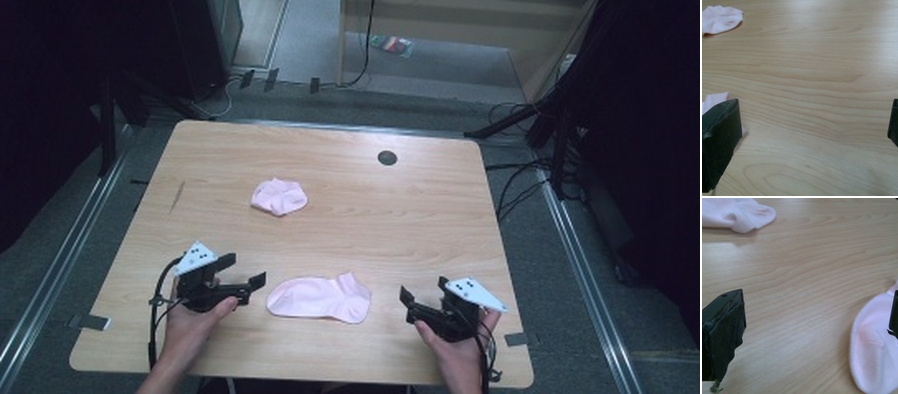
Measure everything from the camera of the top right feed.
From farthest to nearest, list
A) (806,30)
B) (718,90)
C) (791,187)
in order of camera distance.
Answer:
(806,30) > (718,90) > (791,187)

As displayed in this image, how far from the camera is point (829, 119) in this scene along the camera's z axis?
16.5 cm

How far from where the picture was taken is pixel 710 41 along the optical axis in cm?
32.4

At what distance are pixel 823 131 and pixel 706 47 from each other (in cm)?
26.8

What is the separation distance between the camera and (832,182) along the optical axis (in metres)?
0.130

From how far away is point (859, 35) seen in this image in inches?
9.54

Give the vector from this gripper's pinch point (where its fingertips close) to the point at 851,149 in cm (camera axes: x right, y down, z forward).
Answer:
(3.3, 3.5, 3.1)

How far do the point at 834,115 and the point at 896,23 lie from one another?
0.174 m

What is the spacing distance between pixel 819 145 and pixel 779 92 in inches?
3.15

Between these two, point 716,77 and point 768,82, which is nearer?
point 768,82

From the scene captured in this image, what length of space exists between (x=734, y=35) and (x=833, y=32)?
17.7cm

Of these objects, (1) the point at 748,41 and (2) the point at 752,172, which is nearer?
(2) the point at 752,172

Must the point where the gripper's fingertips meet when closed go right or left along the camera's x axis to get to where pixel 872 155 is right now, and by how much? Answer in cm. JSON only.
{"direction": "right", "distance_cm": 4.7}

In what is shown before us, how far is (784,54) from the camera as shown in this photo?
249mm

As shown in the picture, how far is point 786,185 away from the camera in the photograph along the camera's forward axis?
0.445ft

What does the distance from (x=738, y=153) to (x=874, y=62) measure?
17.3 centimetres

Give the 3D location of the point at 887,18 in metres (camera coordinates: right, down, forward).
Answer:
(0.127, -0.116, 0.255)

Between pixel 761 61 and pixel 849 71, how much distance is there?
4.77 inches

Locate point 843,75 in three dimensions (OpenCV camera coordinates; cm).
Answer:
(4.9, -2.5, 19.9)

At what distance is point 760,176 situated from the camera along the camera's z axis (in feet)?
0.473

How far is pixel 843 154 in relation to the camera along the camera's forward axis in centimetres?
14.2

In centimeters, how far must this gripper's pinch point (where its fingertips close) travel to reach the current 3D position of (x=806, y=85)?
9.0

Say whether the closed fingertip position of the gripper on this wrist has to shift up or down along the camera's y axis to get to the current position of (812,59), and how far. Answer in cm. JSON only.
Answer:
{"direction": "up", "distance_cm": 5.5}

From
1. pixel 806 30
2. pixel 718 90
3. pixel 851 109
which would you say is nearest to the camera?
pixel 851 109

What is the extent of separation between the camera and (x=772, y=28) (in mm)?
306

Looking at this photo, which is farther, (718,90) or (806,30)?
(806,30)

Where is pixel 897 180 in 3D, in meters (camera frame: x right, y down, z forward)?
(0.068, 0.058, 0.122)
